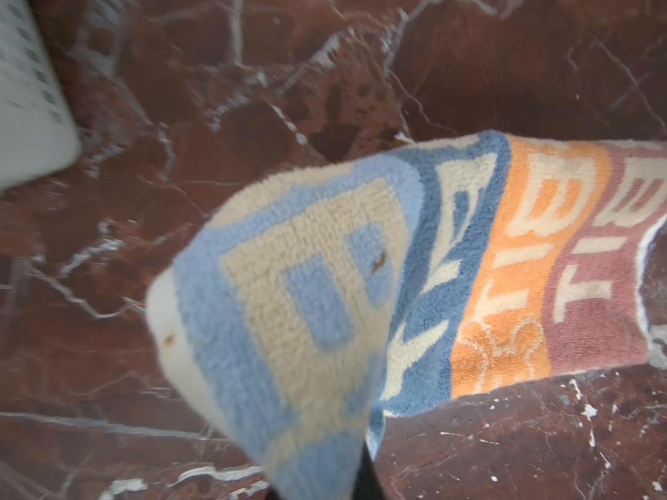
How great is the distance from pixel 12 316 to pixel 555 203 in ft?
1.170

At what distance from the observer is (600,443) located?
209 millimetres

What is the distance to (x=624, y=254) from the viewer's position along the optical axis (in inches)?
6.45

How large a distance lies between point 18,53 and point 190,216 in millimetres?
109

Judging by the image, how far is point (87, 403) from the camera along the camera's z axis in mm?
220

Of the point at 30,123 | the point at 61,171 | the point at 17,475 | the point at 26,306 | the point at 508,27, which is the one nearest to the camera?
the point at 30,123

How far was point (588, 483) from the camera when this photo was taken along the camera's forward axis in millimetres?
216

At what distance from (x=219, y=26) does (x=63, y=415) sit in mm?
298

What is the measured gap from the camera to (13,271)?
200 millimetres

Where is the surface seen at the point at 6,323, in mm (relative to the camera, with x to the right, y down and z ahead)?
(-250, 53, 209)

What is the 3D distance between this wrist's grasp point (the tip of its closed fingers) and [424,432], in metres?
0.158

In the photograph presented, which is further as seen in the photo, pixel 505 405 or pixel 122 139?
pixel 505 405

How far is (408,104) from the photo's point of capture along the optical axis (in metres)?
0.169

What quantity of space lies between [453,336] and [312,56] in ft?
0.542

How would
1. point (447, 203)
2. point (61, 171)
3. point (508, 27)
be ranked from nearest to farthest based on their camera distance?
point (447, 203), point (508, 27), point (61, 171)

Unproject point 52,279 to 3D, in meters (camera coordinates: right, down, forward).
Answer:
(-0.205, 0.020, 0.200)

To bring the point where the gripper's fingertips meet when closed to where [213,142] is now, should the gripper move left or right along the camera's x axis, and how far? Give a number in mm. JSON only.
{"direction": "left", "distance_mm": 74}

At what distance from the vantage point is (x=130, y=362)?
0.694 ft

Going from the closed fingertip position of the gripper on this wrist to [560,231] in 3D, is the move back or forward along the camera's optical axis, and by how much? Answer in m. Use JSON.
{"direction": "forward", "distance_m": 0.045}

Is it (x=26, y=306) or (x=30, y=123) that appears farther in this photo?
(x=26, y=306)

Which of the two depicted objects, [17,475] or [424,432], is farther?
[17,475]

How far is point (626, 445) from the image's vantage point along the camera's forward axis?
0.684 ft

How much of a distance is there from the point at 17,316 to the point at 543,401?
0.393 metres

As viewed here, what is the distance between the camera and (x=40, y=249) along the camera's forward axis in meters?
0.196

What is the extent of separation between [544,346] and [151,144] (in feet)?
0.852

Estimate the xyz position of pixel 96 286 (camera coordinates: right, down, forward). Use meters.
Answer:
(-0.172, 0.025, 0.200)

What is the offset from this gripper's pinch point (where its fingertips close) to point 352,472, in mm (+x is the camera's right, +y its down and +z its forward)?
(7, -5, -33)
